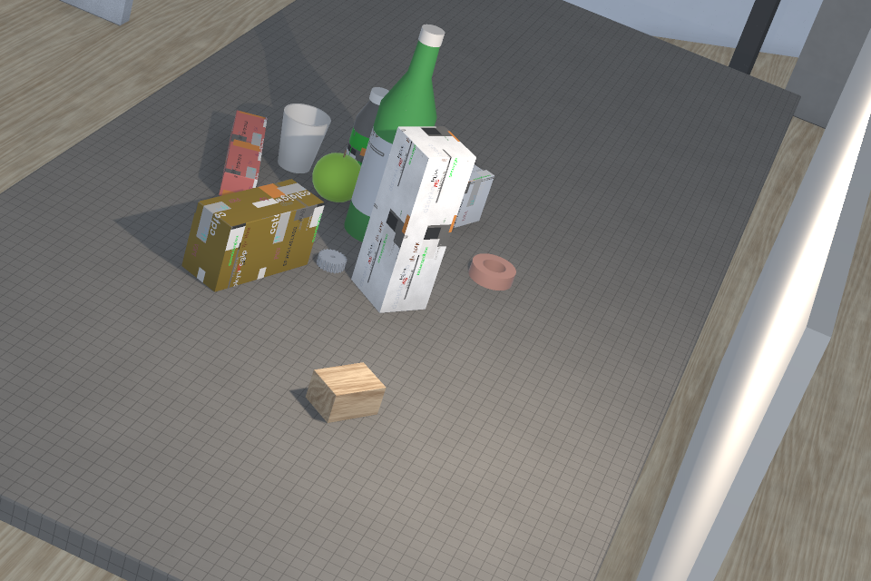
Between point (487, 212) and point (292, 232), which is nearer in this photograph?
point (292, 232)

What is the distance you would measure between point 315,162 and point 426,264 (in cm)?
37.7

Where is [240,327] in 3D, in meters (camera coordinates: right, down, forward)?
(-0.229, 0.043, 1.982)

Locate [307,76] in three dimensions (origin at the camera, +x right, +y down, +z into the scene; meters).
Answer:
(-0.201, -0.334, 2.637)

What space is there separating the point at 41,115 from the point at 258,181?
4.655ft

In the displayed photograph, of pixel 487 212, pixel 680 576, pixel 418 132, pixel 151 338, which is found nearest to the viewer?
pixel 680 576

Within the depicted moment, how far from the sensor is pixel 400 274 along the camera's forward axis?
6.814ft

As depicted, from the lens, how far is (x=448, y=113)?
2672 millimetres

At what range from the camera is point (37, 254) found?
1.989 m

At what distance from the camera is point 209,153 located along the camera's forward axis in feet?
7.633

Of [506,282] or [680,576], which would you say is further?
[506,282]

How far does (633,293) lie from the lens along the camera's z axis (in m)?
2.335

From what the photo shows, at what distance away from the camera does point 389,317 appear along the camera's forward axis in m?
2.097

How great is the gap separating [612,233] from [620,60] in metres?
0.711

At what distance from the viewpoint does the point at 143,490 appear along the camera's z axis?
168.1 centimetres

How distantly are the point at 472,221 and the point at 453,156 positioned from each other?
0.371 m

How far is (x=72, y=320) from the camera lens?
189.6 centimetres
